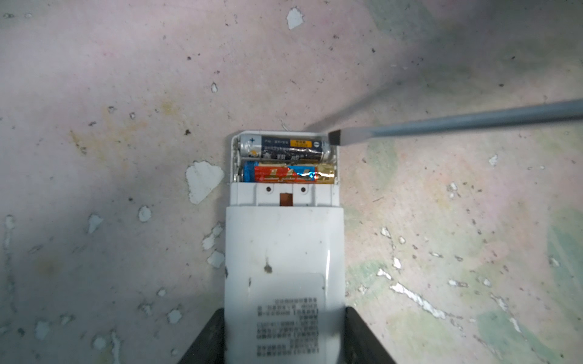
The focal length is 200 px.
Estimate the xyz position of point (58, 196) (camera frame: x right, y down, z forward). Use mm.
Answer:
(-108, -2, 98)

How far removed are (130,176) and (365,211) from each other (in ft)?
0.40

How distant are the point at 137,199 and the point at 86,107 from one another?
0.168 ft

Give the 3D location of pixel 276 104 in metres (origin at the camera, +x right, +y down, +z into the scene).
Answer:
(-0.004, -0.048, 0.111)

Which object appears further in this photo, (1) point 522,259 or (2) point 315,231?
(1) point 522,259

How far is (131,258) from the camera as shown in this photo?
9.8 centimetres

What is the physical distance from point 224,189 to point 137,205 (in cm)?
4.2

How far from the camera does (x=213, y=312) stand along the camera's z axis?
9.8 cm

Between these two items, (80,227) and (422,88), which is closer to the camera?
(80,227)

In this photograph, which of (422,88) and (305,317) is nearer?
(305,317)

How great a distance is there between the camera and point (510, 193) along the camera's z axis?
0.12 m

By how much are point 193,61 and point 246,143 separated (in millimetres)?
56

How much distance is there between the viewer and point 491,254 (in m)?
0.11

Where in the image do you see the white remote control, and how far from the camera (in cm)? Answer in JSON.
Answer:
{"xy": [284, 246], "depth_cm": 8.7}

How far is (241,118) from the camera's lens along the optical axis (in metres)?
0.11

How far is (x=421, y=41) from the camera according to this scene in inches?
4.77

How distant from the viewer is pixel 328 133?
0.11 meters

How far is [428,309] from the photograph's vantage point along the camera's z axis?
0.11m
